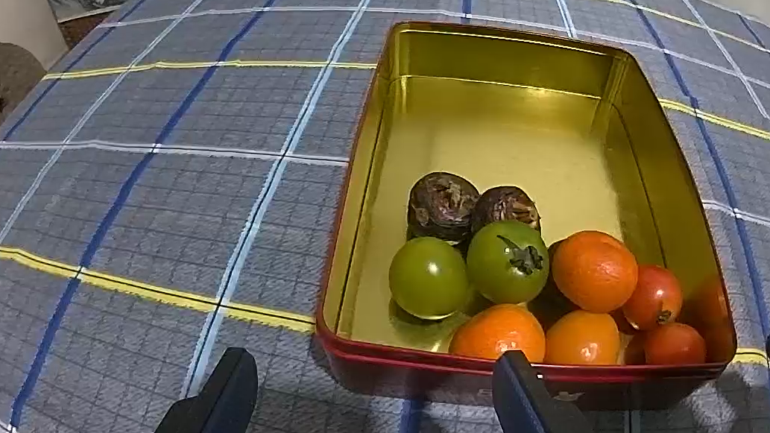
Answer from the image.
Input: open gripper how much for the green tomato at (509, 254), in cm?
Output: 3.5 centimeters
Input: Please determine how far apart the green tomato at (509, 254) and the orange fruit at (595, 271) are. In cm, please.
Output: 3.8 centimeters
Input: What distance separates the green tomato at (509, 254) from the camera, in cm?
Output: 17.6 centimeters
